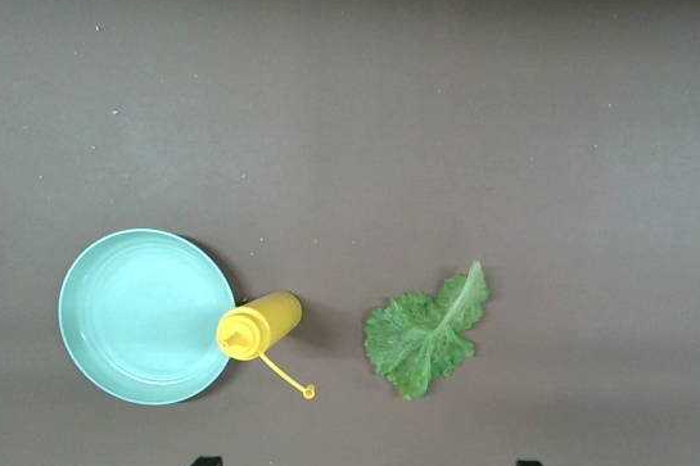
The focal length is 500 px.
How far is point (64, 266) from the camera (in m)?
0.565
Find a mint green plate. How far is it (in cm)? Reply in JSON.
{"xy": [144, 301], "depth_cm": 56.5}
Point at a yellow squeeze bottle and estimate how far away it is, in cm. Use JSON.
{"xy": [251, 327], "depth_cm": 42.1}
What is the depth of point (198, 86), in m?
0.539
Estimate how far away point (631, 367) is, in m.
0.579
